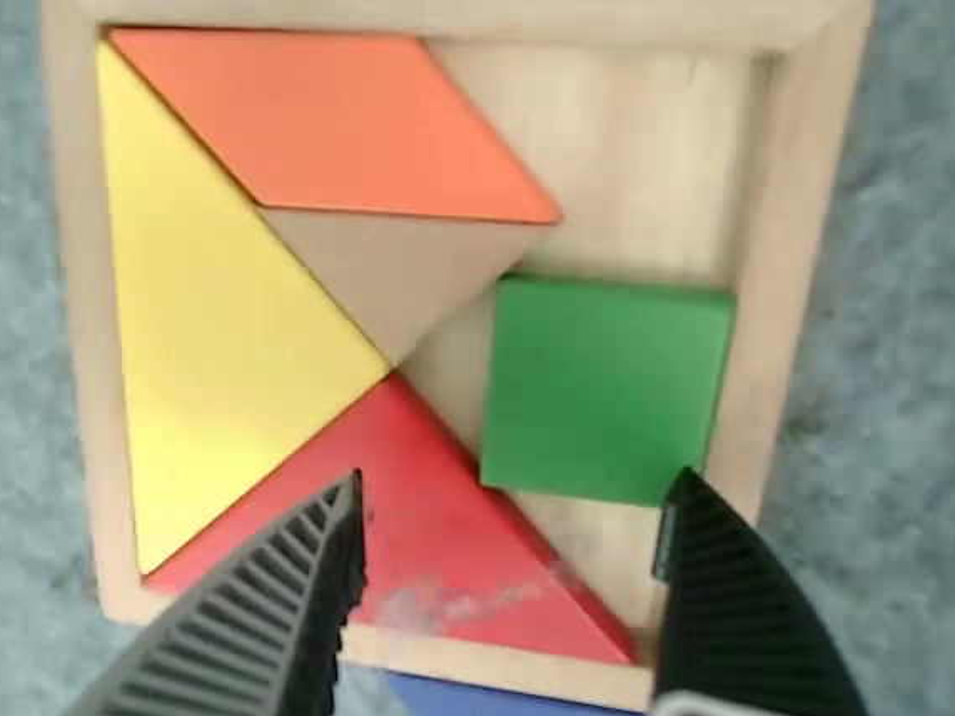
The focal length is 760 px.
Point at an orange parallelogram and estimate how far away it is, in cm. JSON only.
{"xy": [333, 127], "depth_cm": 11.0}
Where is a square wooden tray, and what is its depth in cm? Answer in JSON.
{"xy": [803, 251], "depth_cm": 10.6}
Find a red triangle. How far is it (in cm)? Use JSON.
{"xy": [419, 541], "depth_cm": 13.1}
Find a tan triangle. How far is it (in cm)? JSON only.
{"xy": [384, 276], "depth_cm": 11.7}
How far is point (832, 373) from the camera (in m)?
0.112
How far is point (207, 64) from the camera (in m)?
0.109
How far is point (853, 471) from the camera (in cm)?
11.8
